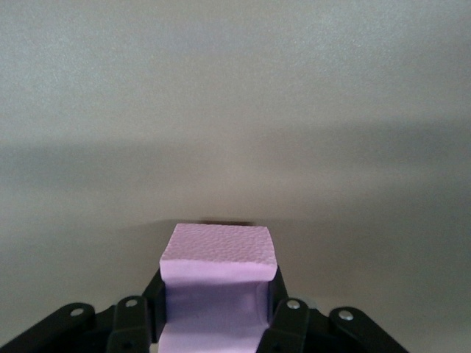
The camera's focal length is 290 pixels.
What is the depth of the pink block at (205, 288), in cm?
13.8
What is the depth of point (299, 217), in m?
0.206
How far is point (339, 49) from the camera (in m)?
0.177
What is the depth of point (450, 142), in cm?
19.4
